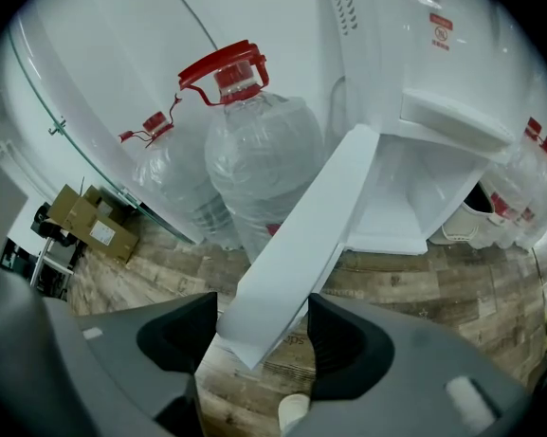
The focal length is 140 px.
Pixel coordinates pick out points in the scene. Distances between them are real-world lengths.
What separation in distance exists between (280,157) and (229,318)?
203mm

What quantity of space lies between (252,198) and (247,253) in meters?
0.319

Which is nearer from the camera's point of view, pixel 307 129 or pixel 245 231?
pixel 307 129

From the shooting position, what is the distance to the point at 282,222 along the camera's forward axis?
30.1 cm

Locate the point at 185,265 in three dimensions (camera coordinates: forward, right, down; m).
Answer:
(0.600, -0.430, 0.230)

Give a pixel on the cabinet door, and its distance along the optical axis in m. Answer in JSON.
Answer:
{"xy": [315, 223], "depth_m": 0.103}

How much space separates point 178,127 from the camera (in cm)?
29.0

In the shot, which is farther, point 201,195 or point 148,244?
point 148,244

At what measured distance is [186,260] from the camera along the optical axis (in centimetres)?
61.8

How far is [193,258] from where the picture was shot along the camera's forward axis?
24.17 inches

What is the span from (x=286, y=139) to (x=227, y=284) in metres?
0.522

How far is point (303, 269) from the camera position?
0.090 meters

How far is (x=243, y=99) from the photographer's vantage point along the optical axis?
18.1cm

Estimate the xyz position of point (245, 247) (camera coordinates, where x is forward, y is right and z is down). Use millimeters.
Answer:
(483, -99, 103)

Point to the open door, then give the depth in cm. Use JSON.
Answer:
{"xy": [308, 245], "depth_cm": 9.7}

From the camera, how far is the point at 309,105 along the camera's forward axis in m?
0.359

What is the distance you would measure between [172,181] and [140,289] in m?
0.777

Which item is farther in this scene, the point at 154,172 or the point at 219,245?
the point at 219,245

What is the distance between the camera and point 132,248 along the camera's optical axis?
0.790 meters
